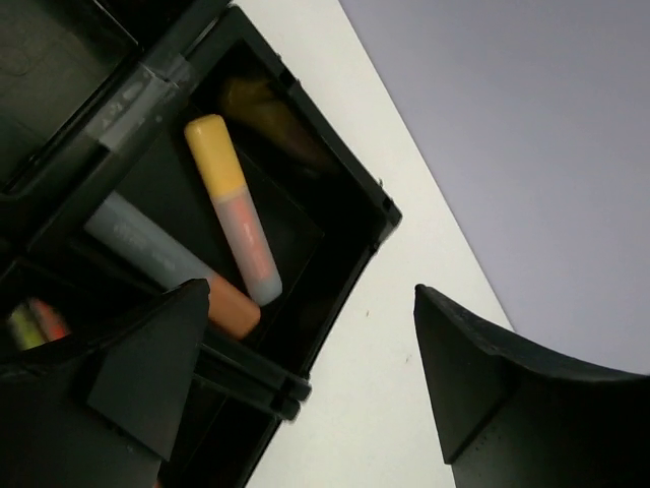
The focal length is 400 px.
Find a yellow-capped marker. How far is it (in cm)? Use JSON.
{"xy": [237, 220], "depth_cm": 23.3}
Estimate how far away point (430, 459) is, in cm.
43.8
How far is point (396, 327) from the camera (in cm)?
37.5
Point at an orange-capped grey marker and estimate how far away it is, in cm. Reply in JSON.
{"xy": [169, 259], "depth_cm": 19.9}
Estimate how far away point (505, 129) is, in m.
0.304
